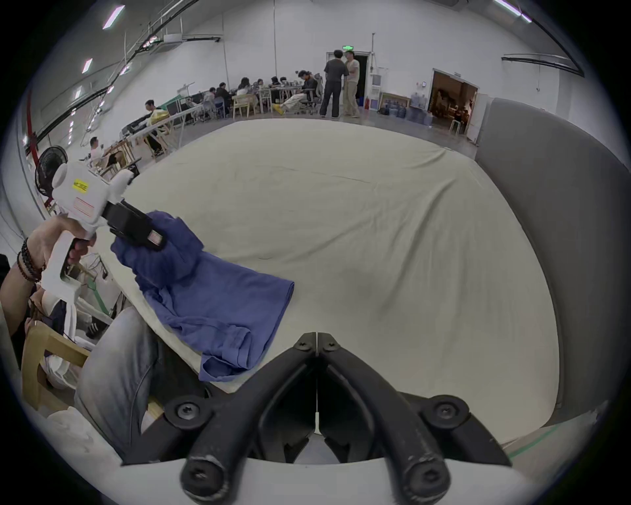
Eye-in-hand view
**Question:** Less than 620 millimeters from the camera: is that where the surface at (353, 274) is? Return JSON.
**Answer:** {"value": true}

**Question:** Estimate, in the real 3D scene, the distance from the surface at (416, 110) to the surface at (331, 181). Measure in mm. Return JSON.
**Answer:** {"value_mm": 6072}

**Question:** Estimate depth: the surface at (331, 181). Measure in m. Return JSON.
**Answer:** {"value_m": 0.521}

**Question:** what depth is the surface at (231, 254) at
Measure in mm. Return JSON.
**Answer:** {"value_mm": 349}

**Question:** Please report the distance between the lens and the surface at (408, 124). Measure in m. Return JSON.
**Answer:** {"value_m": 4.042}

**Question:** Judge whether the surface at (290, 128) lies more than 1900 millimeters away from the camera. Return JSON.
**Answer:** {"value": false}

